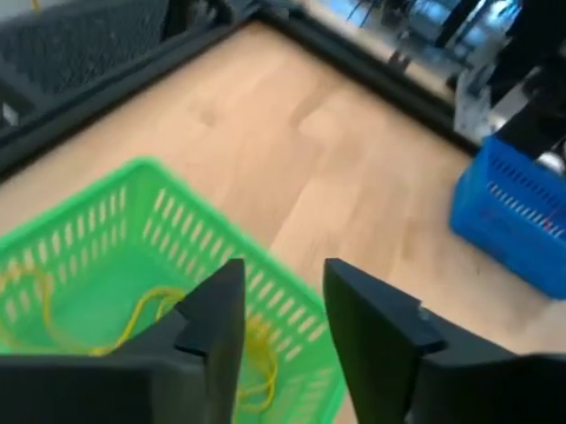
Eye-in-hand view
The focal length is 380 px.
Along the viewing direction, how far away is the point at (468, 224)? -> 37.1 cm
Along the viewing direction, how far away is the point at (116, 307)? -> 20.1 cm
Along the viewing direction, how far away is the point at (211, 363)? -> 6.1 cm
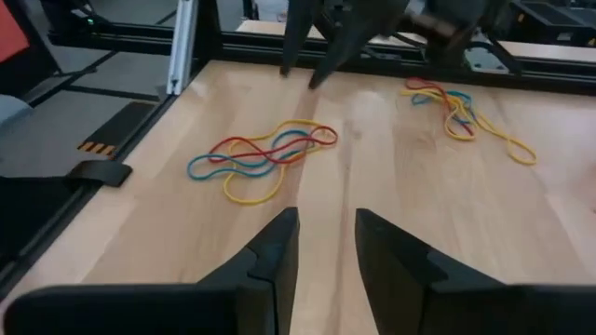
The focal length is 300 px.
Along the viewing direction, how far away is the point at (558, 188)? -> 29.7 cm
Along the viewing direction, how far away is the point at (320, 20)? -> 42.6 cm
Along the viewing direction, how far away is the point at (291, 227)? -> 8.8 cm
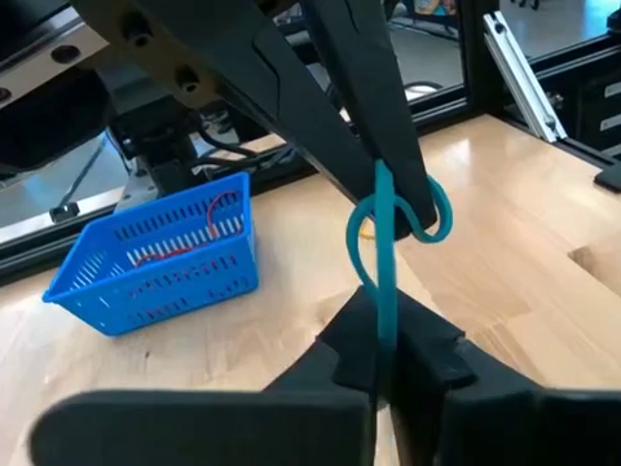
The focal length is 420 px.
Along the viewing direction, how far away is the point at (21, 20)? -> 10.6 cm
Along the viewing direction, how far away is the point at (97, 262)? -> 37.1 cm
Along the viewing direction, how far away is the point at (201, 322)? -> 32.3 cm
